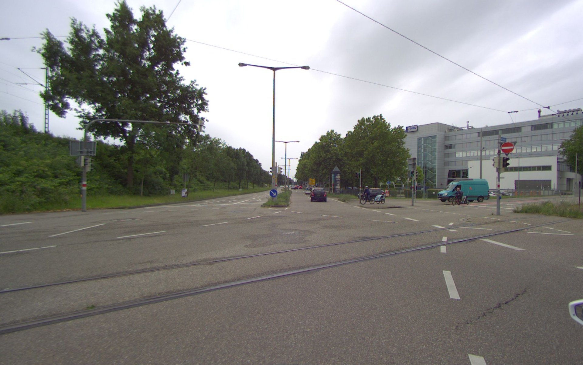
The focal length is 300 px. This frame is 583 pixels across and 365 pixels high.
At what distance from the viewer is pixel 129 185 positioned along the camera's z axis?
113 feet

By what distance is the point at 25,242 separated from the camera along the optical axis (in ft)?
24.4

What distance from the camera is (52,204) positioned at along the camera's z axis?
18.5 meters

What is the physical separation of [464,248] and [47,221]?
14.1m

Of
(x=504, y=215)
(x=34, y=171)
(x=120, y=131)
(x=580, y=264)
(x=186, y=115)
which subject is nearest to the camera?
(x=580, y=264)

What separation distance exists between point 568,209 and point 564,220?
17.2ft

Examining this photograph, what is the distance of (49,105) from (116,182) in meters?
10.1

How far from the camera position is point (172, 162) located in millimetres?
35071

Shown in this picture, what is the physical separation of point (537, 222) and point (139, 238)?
546 inches

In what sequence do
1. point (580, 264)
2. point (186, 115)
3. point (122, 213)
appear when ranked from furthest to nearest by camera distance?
1. point (186, 115)
2. point (122, 213)
3. point (580, 264)

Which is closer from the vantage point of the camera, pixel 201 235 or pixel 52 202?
pixel 201 235

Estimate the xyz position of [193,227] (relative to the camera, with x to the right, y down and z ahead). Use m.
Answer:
(-3.26, 1.34, 9.69)

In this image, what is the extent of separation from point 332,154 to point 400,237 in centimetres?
5114

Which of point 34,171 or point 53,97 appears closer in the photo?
point 34,171

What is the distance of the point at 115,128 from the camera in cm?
3549

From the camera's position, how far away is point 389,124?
5877 centimetres

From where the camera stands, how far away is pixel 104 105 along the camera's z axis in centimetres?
3005

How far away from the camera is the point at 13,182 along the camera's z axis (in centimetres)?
1699

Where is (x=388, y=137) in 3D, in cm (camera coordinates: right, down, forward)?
(1825, -868, 5732)

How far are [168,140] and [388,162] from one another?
41.2m

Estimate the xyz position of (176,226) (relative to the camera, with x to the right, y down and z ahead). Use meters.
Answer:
(-3.88, 1.33, 9.94)

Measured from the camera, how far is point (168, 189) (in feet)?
141

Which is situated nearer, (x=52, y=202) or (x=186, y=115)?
(x=52, y=202)
